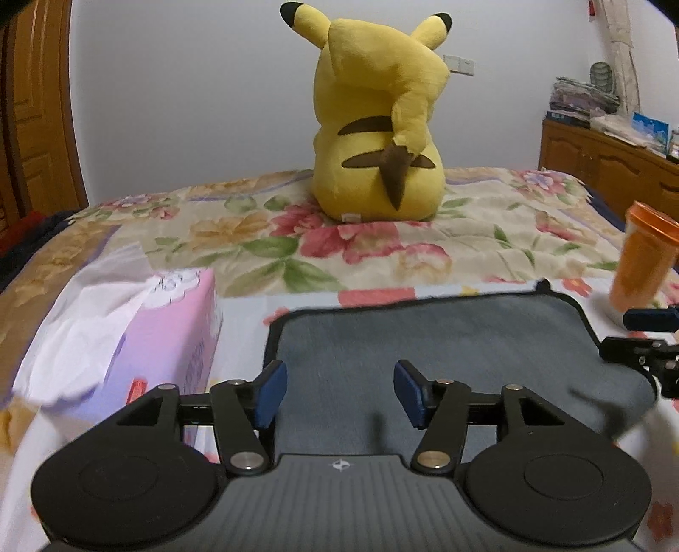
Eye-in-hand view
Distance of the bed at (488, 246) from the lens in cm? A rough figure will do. about 46 cm
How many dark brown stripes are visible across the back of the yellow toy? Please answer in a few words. Two stripes
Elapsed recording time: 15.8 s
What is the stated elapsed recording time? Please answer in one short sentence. The elapsed recording time is 15.8 s.
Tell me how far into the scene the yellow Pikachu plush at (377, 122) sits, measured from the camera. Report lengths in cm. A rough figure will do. about 45 cm
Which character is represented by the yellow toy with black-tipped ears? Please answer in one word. Pikachu
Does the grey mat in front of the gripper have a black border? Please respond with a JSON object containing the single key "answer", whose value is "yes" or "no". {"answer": "yes"}
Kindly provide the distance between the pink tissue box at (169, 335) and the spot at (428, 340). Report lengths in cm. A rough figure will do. about 19 cm
